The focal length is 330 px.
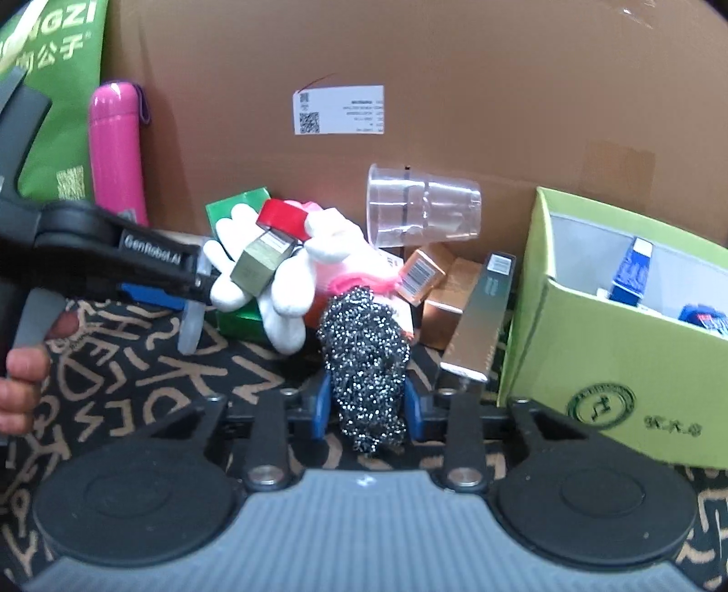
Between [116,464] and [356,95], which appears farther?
[356,95]

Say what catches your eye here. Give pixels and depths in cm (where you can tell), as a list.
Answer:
- big cardboard box wall [455,68]: 20.2 cm
- sparkly steel scourer [364,337]: 13.2 cm
- pink bottle [116,150]: 27.0 cm
- open lime-green box [605,346]: 11.0 cm
- clear cup [423,210]

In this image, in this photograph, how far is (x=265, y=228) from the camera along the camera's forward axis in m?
0.233

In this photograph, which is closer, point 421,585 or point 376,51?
point 421,585

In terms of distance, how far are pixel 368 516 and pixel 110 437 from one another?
6.57 inches

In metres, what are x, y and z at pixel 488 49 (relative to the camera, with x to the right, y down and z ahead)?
(0.089, -0.180, 0.186)

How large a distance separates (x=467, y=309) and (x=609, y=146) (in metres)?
0.179

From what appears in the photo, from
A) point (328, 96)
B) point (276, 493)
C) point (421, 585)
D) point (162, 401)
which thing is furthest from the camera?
point (328, 96)

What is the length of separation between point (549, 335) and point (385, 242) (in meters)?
0.150

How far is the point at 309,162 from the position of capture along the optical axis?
0.278 m

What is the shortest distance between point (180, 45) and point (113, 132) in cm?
11.8

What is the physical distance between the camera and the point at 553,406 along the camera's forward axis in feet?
0.444

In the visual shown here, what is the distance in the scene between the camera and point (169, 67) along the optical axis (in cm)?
25.8

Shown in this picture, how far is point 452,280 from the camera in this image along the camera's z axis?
224 millimetres

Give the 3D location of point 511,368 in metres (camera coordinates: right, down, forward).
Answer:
(0.071, 0.034, 0.152)

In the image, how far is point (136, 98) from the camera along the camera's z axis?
0.265m

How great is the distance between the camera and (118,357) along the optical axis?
18.5cm

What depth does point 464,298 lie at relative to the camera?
205 mm
